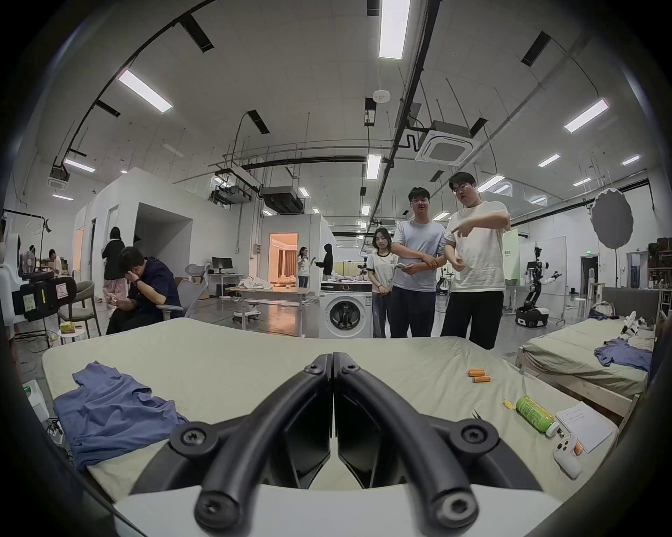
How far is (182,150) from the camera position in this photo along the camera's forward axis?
17.163 feet

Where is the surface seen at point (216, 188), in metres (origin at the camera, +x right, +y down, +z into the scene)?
(-4.157, -2.785, 5.750)

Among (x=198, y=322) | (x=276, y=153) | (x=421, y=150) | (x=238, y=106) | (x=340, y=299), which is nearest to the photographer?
(x=198, y=322)

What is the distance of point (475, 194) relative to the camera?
3.836 feet

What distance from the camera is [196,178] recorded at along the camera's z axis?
693.4 cm

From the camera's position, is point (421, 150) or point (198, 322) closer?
point (198, 322)

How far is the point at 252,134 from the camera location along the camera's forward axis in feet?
17.224

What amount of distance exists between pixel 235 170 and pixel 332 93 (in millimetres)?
3187

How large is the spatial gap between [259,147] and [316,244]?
4.254 m

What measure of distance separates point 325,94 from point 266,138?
2770 mm

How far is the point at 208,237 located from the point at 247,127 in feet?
12.317

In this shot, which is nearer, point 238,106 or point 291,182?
point 238,106

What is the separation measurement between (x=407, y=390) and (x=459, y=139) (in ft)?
12.691

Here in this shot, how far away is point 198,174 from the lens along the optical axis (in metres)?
7.010

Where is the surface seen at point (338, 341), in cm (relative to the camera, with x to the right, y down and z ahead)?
(1.5, 41.4, 109.7)

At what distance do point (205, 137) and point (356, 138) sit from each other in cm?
522.7

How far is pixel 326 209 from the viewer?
932.7 centimetres

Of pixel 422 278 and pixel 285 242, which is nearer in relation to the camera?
pixel 422 278

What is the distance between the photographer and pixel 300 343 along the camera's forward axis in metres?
1.034

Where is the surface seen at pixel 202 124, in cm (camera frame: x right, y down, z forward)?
(-421.0, -456.4, 422.8)

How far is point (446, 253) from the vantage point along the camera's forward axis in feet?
4.581

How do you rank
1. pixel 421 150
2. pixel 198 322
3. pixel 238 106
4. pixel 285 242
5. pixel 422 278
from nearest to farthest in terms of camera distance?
1. pixel 198 322
2. pixel 422 278
3. pixel 421 150
4. pixel 238 106
5. pixel 285 242

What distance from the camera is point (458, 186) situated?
1.185 metres
